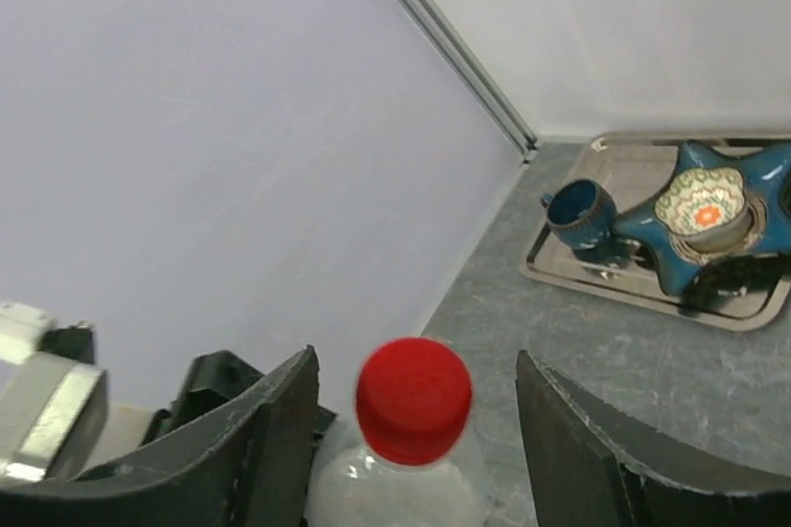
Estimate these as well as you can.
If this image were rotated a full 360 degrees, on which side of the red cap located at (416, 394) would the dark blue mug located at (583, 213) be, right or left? right
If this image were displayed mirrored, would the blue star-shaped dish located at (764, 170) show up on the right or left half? left
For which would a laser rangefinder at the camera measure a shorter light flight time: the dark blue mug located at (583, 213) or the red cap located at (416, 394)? the red cap
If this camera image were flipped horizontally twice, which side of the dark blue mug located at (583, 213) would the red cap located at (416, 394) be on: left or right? left
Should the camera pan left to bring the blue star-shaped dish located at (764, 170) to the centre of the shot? no
